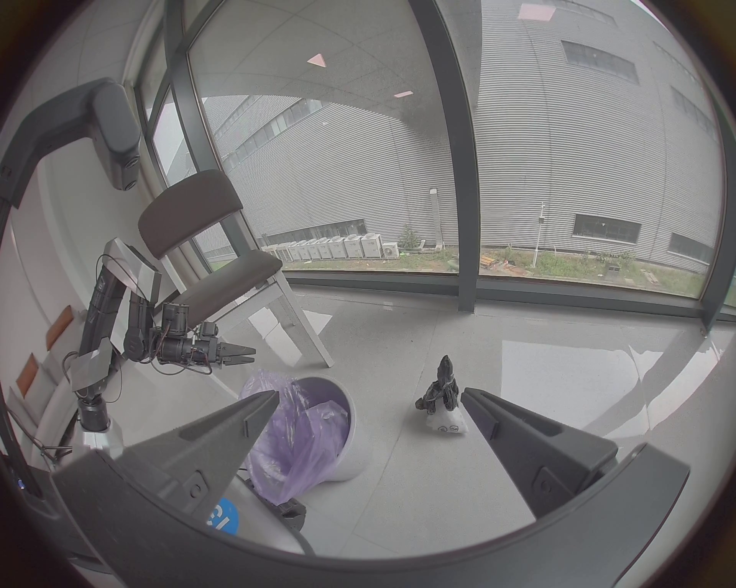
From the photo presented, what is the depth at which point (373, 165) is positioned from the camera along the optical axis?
0.725m

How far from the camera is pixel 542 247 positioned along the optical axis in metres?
0.534

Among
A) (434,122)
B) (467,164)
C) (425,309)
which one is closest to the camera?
(467,164)

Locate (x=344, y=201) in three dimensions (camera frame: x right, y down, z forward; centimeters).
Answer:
(-10.1, -41.9, 85.6)

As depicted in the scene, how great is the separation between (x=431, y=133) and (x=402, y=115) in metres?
0.136

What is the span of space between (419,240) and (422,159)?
0.315m

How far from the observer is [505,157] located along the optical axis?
0.484 metres

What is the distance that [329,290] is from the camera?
1.098 m

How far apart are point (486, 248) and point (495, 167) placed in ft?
0.930

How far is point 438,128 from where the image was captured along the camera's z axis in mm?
553

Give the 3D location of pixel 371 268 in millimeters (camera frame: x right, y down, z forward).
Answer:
(26, -123, 944)

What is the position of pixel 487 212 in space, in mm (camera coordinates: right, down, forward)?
(418, -281, 596)

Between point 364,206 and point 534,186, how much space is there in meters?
0.657

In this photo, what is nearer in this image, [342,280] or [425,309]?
[425,309]

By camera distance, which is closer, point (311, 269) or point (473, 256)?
point (473, 256)

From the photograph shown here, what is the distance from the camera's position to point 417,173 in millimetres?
663

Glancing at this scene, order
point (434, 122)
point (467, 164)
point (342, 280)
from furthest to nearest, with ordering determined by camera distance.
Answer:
point (342, 280)
point (434, 122)
point (467, 164)

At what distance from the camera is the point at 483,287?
2.496 ft

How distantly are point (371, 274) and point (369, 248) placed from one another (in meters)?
0.126

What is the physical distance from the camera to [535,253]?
1.827 feet

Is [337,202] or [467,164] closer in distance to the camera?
[467,164]

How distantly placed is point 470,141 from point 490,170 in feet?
0.546

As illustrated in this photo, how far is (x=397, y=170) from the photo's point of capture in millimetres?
692
